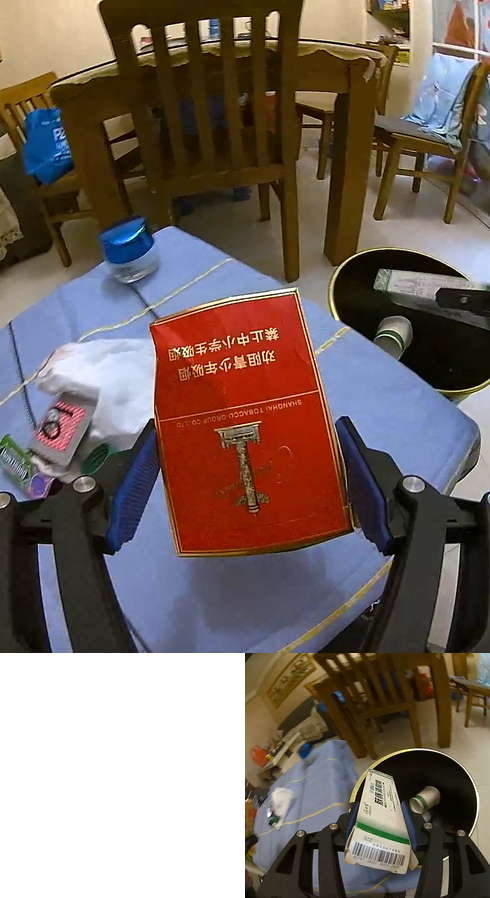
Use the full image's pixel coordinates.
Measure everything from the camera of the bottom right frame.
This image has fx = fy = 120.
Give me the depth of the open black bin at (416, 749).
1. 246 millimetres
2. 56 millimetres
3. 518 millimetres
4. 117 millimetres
1

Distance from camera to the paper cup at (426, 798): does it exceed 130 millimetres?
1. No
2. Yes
2

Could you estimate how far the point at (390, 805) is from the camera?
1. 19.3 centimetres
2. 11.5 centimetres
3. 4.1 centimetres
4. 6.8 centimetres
2

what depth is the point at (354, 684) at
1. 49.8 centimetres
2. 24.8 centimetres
1

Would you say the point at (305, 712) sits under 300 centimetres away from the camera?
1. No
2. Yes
2

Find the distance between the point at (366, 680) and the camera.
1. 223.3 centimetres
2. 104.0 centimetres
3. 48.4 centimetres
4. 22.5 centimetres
3

